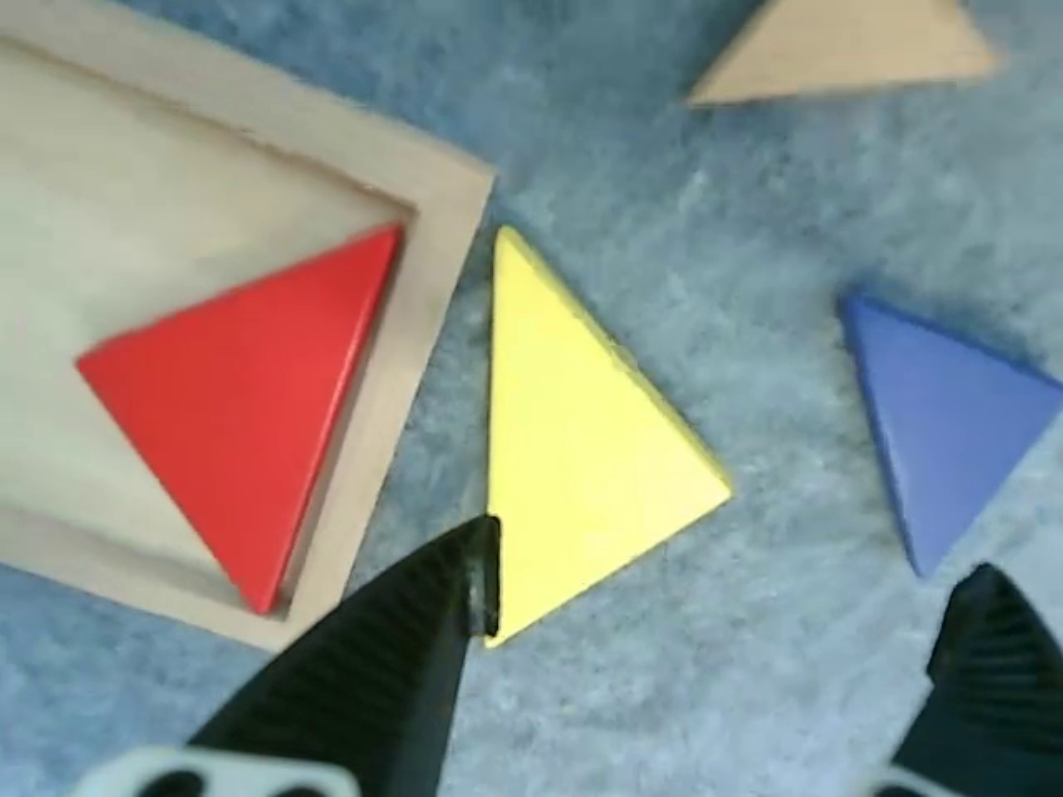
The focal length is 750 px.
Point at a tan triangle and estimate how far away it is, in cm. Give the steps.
Position in the image: (839, 42)
Edges: (721, 54), (982, 31)
Size in pixels = sqrt((982 - 721)**2 + (54 - 31)**2) = 262 px
Physical size ~ 3.9 cm
Distance from the camera = focal length * physical size / size in pixels = 750 * 3.9 / 262 = 11.2 cm
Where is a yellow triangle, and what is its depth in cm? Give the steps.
Position in the image: (573, 440)
Edges: (489, 437), (696, 437)
Size in pixels = 696 - 489 = 207 px
Physical size ~ 4.1 cm
Distance from the camera = focal length * physical size / size in pixels = 750 * 4.1 / 207 = 14.9 cm
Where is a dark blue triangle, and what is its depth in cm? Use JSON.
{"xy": [947, 417], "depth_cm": 14.1}
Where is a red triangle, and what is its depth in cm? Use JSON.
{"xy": [249, 400], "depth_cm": 14.4}
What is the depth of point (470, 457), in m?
0.159
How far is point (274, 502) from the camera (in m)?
0.155
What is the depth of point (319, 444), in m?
0.149
